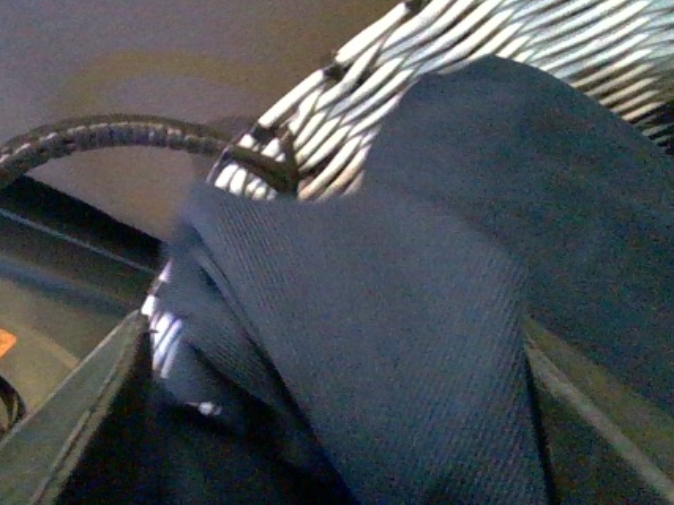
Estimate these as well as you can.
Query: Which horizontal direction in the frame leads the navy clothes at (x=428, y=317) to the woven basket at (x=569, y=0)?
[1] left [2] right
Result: [2] right
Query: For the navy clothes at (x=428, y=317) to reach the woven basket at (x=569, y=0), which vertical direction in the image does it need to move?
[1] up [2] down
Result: [1] up
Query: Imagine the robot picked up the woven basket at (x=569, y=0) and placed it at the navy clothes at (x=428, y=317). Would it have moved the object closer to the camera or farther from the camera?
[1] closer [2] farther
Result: [1] closer
